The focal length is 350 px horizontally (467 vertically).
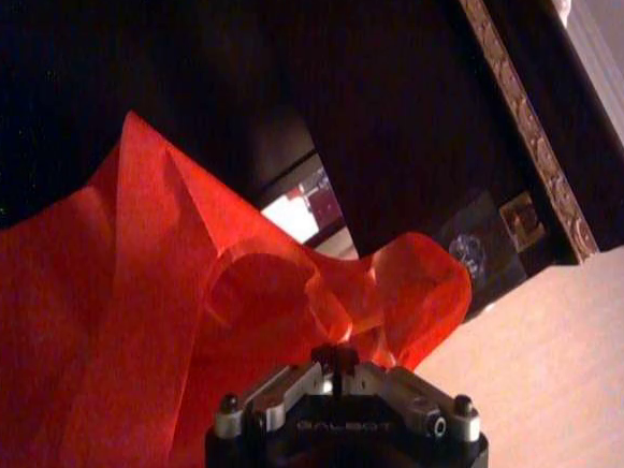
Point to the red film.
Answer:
[236, 300]

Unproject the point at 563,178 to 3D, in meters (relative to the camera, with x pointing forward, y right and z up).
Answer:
(0.251, 0.183, 0.030)

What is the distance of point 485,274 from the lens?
245 millimetres

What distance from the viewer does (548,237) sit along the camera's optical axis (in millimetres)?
247

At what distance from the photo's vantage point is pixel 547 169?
0.255 m

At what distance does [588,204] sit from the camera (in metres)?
0.248

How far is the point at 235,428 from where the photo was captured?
0.126m

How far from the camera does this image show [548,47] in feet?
0.872

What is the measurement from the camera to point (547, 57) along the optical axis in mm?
265

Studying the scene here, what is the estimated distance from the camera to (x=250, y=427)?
5.01 inches
